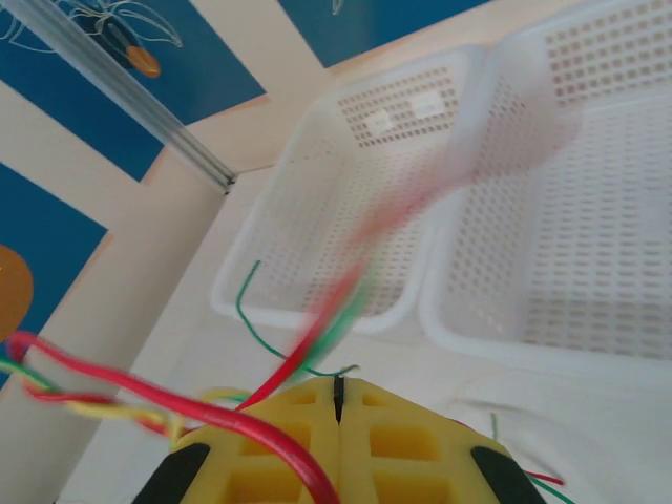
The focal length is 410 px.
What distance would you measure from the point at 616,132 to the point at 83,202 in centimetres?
77.3

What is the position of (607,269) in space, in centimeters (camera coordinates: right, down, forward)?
(22.3, 1.4, 33.4)

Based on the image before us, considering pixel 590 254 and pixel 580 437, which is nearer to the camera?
pixel 580 437

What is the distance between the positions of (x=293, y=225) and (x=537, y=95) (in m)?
0.318

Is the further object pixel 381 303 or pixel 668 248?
pixel 381 303

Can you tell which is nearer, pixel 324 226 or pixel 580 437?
pixel 580 437

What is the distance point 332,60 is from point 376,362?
0.403 m

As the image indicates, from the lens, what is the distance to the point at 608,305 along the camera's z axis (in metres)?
0.319

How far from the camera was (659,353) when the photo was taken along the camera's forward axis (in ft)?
0.932

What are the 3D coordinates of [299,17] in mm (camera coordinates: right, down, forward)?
(-44, -299, 522)

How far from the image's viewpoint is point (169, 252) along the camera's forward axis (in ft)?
2.715

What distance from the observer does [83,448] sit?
2.281 ft

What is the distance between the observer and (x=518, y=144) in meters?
0.409

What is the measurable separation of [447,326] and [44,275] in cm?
66.3

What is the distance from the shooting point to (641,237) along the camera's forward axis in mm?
332

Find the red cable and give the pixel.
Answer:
[159,397]

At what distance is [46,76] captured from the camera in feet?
2.194

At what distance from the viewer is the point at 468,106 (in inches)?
15.46
